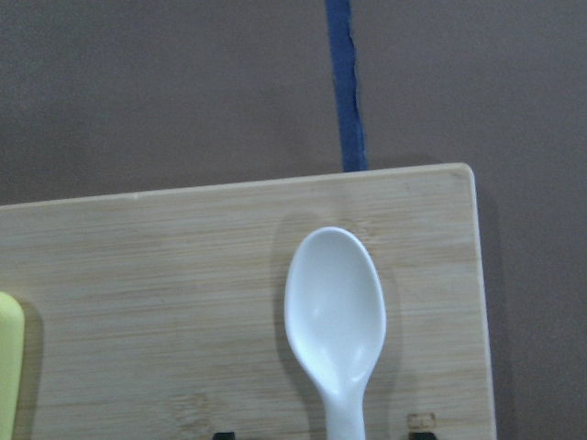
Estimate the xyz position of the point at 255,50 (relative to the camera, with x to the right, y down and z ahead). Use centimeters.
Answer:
(-1.5, -6.7, 16.7)

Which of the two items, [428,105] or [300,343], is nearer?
[300,343]

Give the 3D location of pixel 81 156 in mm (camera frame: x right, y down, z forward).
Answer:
(-84, -26, 168)

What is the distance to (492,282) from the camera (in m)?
0.162

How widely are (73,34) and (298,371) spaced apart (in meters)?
0.157

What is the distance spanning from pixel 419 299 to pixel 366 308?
21 millimetres

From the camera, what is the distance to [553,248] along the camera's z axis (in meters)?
0.162

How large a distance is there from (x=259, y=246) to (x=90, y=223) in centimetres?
6.1

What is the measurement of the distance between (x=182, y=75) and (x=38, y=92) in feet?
0.192

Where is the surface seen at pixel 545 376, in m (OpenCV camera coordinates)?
(0.095, 0.058, 0.161)

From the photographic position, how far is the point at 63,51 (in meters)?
0.170

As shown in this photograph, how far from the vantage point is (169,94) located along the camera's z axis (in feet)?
0.551

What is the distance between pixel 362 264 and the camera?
141mm

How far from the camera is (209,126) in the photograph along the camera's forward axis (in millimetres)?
167

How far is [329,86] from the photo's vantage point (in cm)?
16.6

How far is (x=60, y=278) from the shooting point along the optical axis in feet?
0.499

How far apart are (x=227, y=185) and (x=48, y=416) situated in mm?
104

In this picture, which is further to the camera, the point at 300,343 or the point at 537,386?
the point at 537,386

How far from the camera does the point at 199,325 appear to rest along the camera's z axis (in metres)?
0.150

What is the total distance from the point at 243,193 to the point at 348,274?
46 mm
